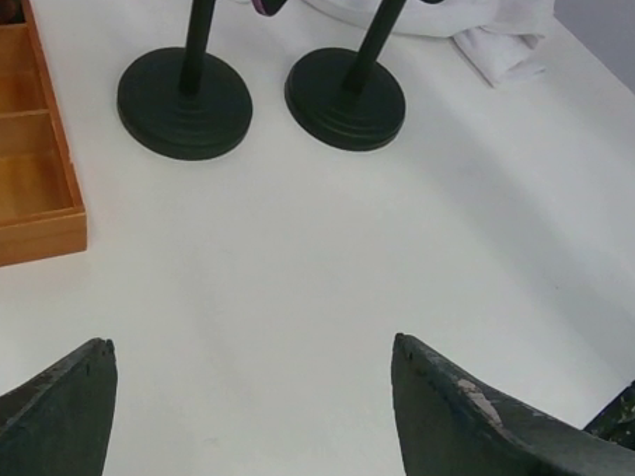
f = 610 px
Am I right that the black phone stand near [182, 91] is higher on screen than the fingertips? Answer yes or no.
yes

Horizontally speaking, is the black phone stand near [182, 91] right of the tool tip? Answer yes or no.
no

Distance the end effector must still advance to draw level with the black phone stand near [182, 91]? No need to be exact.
34 centimetres

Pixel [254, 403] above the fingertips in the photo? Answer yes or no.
no

